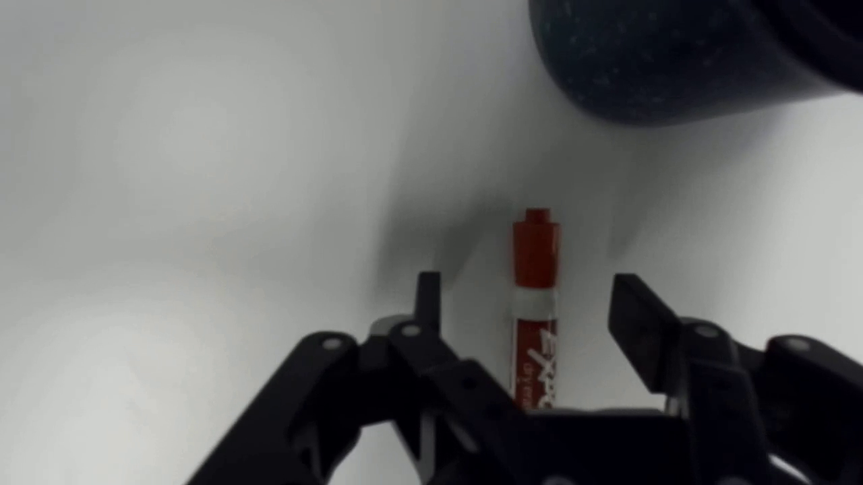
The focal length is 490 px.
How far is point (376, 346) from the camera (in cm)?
12.5
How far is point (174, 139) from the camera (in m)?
0.155
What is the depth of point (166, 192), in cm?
15.6
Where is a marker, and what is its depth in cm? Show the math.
Position in the image: (534, 231)
Edge pixels: (513, 308), (556, 309)
Size in pixels = sqrt((556 - 513)**2 + (309 - 308)**2) = 43 px
Physical size ~ 1.5 cm
Depth = focal length * physical size / size in pixels = 490 * 1.5 / 43 = 17.1 cm
